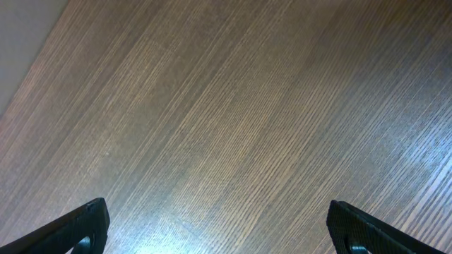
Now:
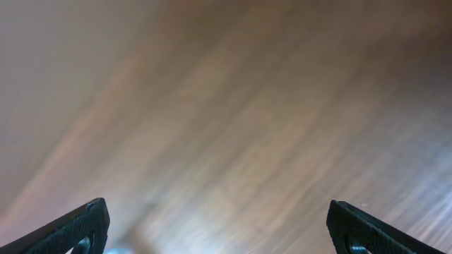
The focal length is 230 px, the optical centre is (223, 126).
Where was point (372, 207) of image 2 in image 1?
hidden
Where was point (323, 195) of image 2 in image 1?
[286, 209]
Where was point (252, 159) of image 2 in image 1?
[202, 176]
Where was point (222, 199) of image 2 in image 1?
[173, 226]
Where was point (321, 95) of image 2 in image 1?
[275, 91]
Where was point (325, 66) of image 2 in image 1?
[277, 55]
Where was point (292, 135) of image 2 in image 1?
[246, 142]
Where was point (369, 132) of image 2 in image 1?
[331, 131]
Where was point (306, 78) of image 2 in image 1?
[256, 72]
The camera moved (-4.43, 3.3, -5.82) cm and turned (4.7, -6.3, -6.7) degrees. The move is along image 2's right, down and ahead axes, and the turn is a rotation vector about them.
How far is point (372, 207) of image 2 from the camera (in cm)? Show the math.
Same point in image 1: hidden, so can't triangulate
Depth by eye ≈ 27.7 cm
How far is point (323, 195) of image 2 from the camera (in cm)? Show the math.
Same point in image 1: (286, 209)
Lens distortion: small
Without the rotation = (286, 209) rotated by (-4.7, 6.3, 6.7) degrees = (305, 243)
Disparity in y = 243 - 195 = 48 px
Pixels from centre = 243 - 126 = 117 px
Depth = (focal length × move down - pixels from centre × move ahead) / disparity = (230 × 3.3 - 117 × (-5.82)) / 48 = (759 - (-680.94)) / 48 = 1439.94 / 48 = 30.0 cm
